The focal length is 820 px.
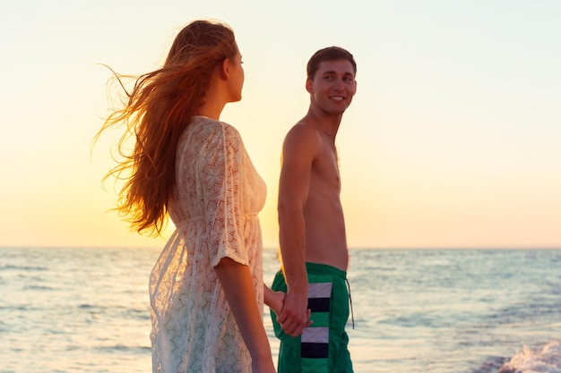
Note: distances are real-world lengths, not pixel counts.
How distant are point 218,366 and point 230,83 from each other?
87 centimetres

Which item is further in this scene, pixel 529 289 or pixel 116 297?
pixel 529 289

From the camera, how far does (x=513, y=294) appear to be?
24.8 meters

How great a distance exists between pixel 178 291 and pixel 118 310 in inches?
629

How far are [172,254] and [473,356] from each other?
9.69 metres

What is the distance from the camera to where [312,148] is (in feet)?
12.2

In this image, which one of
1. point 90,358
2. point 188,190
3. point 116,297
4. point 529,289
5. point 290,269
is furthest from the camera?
point 529,289

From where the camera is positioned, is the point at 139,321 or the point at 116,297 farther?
the point at 116,297

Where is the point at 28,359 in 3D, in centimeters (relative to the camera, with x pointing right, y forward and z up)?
(-347, 1127, -238)

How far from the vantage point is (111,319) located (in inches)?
648

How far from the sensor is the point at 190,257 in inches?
97.7

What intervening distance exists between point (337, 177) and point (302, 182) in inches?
11.0

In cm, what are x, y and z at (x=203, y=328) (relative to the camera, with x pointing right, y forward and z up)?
(-23, 245, -43)

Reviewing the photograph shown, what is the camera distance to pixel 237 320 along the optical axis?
90.0 inches

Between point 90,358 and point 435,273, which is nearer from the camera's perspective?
point 90,358

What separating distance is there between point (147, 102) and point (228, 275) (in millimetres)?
605

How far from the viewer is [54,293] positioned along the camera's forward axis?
21844 mm

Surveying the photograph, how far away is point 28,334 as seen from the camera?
1395 cm

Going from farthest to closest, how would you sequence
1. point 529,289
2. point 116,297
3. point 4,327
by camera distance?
point 529,289 → point 116,297 → point 4,327

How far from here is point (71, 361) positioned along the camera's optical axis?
37.2 feet

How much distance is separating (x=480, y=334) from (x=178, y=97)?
41.9 ft

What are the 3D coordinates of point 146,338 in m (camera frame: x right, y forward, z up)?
(-2.21, 13.50, -2.51)

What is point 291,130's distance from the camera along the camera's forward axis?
12.5 feet
